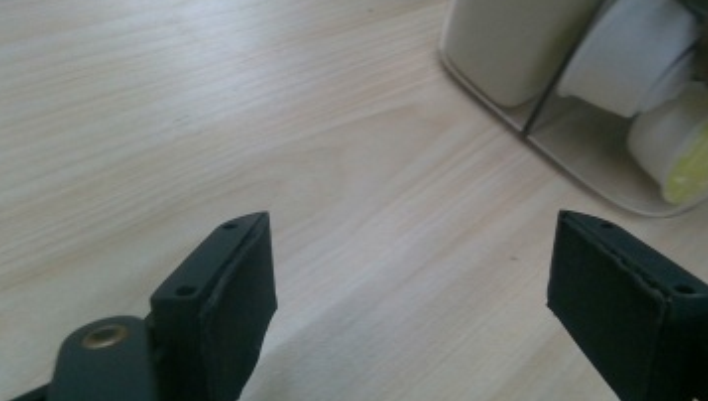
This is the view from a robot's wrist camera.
> how far away is the spot at [399, 268] from the camera in this shot
Round it.
It's roughly 16 centimetres from the lens.
> Say how far the box at [586, 153] is from the spot at [399, 268]. Round it.
11 centimetres or so.
> Check whether the distance from the camera to the box at [586, 153] is below 10 centimetres.
nope
> Find the depth of the spot at [570, 290]. Round it.
The depth is 9 centimetres.
> Please tell me the depth of the spot at [532, 276] as seen from the camera. Round it.
The spot at [532, 276] sits about 16 centimetres away.
> Tell me if the spot at [498, 171] is farther away than the spot at [175, 193].
yep
